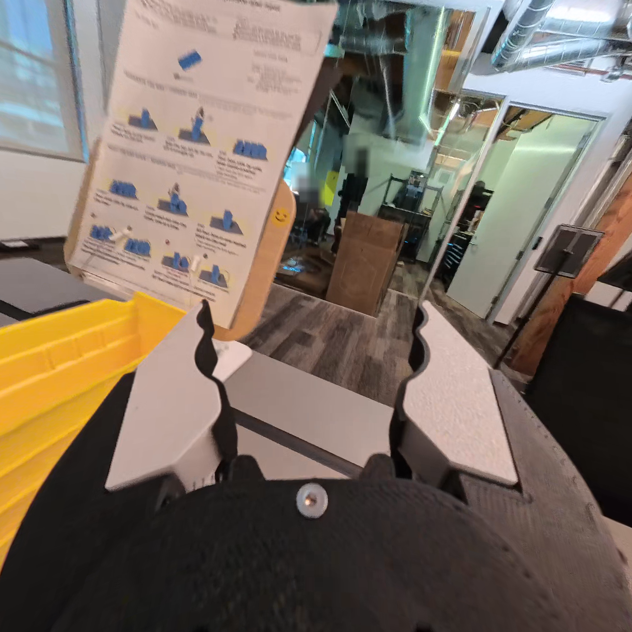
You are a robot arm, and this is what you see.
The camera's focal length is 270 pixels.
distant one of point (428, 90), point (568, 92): Point (428, 90)
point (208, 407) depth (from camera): 7 centimeters
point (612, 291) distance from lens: 238 centimeters
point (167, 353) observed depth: 9 centimeters
